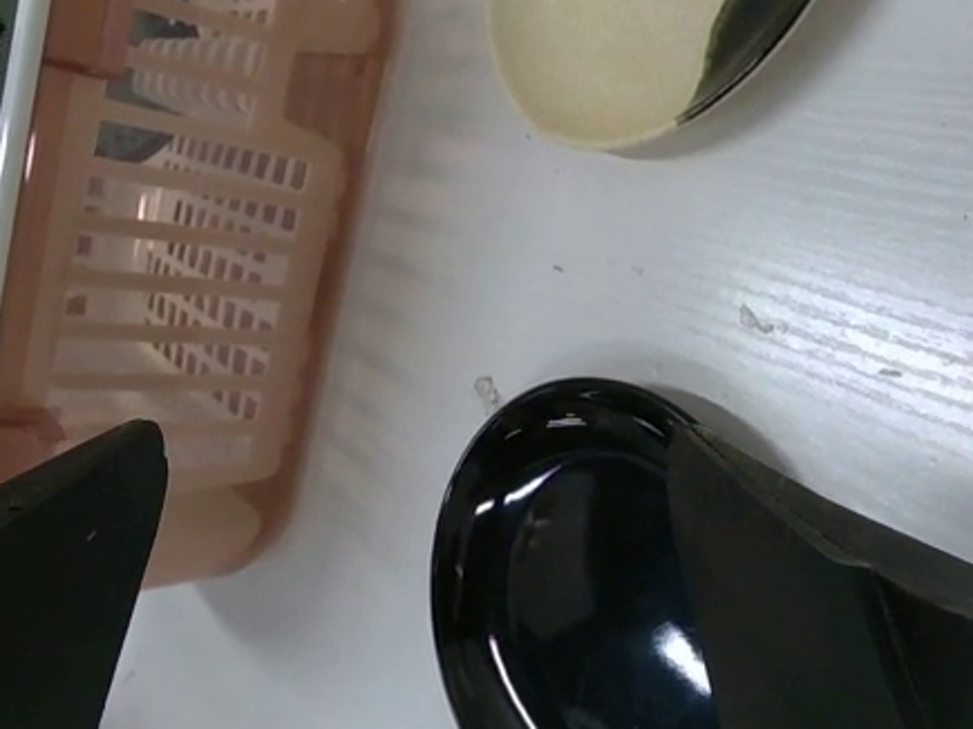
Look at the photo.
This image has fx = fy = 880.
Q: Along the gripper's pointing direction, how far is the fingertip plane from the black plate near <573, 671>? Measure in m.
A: ~0.018 m.
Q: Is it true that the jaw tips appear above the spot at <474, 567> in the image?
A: Yes.
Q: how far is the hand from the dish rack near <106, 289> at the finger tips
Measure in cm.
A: ~24.2 cm.
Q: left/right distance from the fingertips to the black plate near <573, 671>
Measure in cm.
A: Right: 4.7 cm.
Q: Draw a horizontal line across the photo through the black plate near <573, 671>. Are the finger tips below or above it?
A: Above.
